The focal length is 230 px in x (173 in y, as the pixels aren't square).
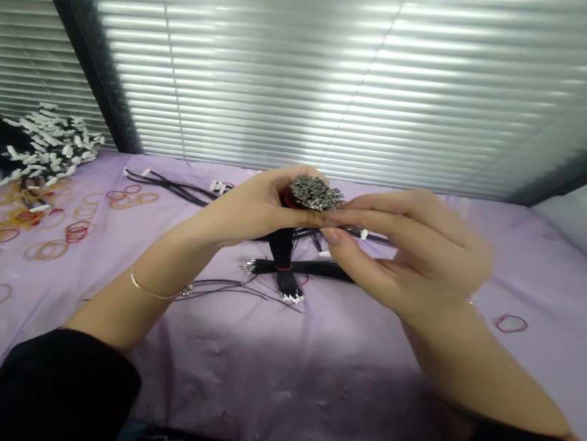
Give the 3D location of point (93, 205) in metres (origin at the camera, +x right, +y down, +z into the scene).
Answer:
(-0.399, -0.039, 0.376)

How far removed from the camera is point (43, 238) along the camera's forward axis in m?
0.301

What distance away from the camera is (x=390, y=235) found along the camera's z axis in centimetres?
14.6

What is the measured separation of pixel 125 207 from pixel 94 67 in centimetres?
38.1

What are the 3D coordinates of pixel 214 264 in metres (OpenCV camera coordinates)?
(-0.129, 0.098, 0.363)

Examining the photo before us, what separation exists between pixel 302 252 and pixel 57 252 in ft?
1.369

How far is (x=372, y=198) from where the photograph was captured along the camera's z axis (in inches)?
6.26

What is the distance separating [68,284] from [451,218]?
43.5cm

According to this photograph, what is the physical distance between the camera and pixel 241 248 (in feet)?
1.312

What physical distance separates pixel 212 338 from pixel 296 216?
25.2cm

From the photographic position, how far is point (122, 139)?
1.642ft

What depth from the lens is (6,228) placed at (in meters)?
0.292

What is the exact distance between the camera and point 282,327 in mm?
321

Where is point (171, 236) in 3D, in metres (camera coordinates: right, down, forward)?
(-0.095, 0.017, 0.164)

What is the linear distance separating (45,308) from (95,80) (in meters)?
0.569

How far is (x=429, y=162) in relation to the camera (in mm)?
637

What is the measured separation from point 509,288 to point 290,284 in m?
0.367

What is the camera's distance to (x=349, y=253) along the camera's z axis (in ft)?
0.504
